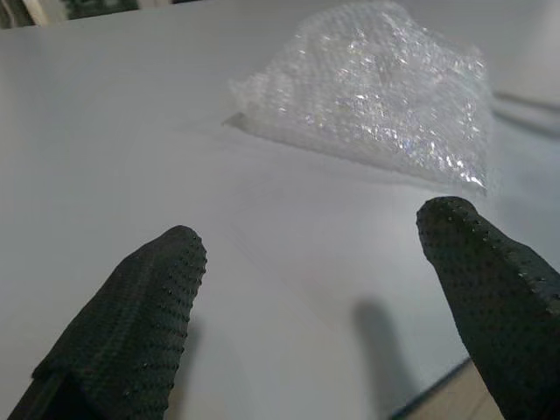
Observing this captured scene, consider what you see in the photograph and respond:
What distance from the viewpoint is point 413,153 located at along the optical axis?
0.733 feet

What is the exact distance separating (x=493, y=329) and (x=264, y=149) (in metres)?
0.186

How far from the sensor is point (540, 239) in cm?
17.6

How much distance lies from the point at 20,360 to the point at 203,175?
0.127m

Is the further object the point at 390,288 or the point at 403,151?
the point at 403,151

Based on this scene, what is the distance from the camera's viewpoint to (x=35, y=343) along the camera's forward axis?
134 millimetres

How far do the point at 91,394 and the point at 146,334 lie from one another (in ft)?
0.044

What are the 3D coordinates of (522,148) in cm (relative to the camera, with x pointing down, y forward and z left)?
(-4.0, 23.1, -15.5)

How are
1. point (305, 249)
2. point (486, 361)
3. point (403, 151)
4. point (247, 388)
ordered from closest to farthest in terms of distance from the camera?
point (486, 361), point (247, 388), point (305, 249), point (403, 151)

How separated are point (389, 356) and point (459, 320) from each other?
0.053 m

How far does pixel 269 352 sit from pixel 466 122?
20.4 cm

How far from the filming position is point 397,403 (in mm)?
118

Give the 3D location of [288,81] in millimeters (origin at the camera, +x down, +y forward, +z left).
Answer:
(-94, 263, -3)

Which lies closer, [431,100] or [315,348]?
[315,348]

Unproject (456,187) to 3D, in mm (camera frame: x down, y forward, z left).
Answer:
(-13, 206, -99)

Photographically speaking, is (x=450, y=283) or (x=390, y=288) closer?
(x=450, y=283)

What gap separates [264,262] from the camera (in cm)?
16.3

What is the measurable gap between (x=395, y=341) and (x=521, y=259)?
0.077 meters

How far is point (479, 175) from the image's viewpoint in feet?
0.696

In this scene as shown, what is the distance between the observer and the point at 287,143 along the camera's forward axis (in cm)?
24.0

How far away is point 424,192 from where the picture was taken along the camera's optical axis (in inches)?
7.97

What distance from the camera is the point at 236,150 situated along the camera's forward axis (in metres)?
0.238

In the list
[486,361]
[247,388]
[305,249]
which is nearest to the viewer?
[486,361]
